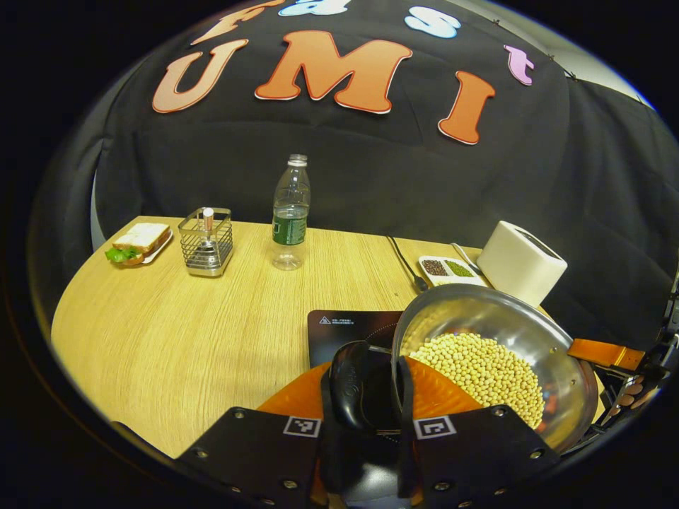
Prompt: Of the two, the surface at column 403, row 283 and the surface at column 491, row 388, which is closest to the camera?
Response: surface at column 491, row 388

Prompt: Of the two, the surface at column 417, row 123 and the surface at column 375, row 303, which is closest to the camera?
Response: surface at column 375, row 303

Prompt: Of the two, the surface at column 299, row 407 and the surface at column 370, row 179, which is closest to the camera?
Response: surface at column 299, row 407

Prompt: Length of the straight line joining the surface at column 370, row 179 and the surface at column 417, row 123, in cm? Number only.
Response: 22.2

